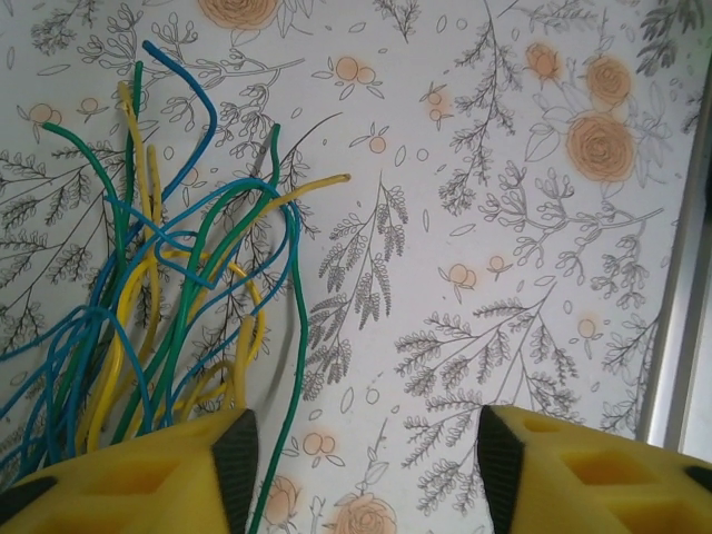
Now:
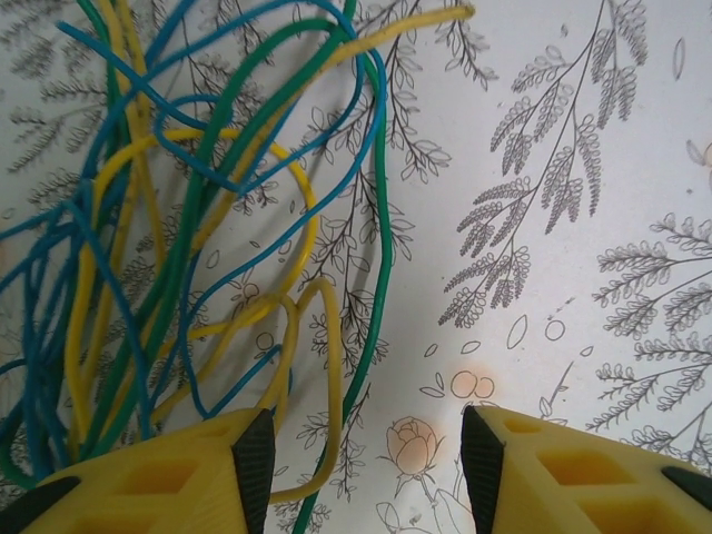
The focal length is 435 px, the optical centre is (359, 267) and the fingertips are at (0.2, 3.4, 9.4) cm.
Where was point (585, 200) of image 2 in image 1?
[382, 306]
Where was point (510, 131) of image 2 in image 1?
[330, 264]
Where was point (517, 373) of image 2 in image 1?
[350, 430]
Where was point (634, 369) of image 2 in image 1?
[427, 419]
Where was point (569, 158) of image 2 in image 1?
[369, 280]
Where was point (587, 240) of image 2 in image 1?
[387, 332]
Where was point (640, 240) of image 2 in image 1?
[419, 330]
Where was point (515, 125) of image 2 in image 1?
[334, 260]
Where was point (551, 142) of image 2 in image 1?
[357, 271]
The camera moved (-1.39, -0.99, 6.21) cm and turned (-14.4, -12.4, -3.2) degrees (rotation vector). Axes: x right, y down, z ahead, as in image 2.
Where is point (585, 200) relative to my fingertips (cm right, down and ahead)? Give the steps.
Same point in image 1: (382, 306)
Lens distortion: small
Corrected for the turn = (382, 306) rotated by (14.4, 12.4, 3.2) degrees = (481, 199)
Disparity in x = 481 - 585 = -104 px
Pixels from centre = 481 - 359 = 122 px
Depth = (focal length * move right - pixels from centre * move ahead) / disparity = (435 * (-1.39) - 122 * 6.21) / (-104) = (-604.65 - 757.62) / (-104) = -1362.27 / (-104) = 13.1 cm
Right of the camera = (x - centre x) * depth / focal length = (585 - 359) * 13.1 / 435 = 6.8 cm
Down from the camera = (y - centre y) * depth / focal length = (200 - 267) * 13.1 / 435 = -2.0 cm
From the fingertips = (right, down, depth) - fingertips = (6.8, -2.0, 13.1) - (0.2, 3.4, 9.4) = (6.6, -5.4, 3.7) cm
Would the fingertips close on that exact spot? no
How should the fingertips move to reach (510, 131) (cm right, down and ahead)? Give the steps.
Same point in image 1: (330, 264)
Lens distortion: small
Corrected for the turn = (330, 264) rotated by (14.4, 12.4, 3.2) degrees = (429, 152)
Disparity in x = 429 - 510 = -81 px
Pixels from centre = 429 - 359 = 70 px
Depth = (focal length * move right - pixels from centre * move ahead) / disparity = (435 * (-1.39) - 70 * 6.21) / (-81) = (-604.65 - 434.7) / (-81) = -1039.35 / (-81) = 12.8 cm
Right of the camera = (x - centre x) * depth / focal length = (510 - 359) * 12.8 / 435 = 4.4 cm
Down from the camera = (y - centre y) * depth / focal length = (131 - 267) * 12.8 / 435 = -4.0 cm
From the fingertips = (right, down, depth) - fingertips = (4.4, -4.0, 12.8) - (0.2, 3.4, 9.4) = (4.2, -7.4, 3.4) cm
Would the fingertips close on that exact spot? no
